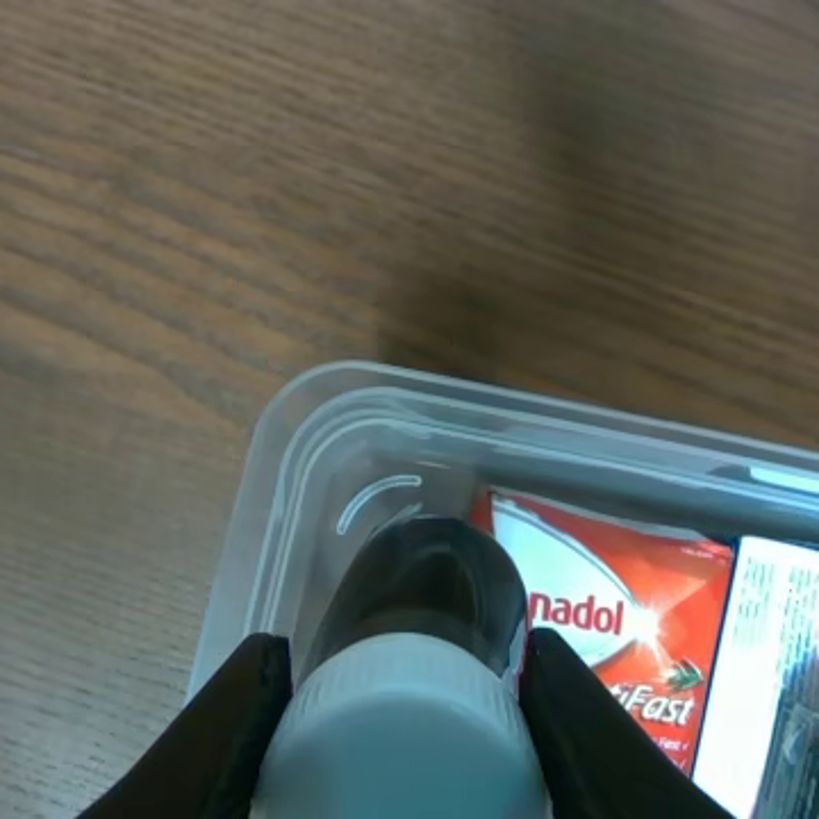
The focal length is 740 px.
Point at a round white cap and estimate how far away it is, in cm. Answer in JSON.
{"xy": [401, 742], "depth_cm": 6.8}
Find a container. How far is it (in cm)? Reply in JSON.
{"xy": [365, 428], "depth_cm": 14.8}
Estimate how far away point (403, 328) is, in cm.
24.6
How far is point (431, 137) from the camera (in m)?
0.26
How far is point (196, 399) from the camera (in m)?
0.24
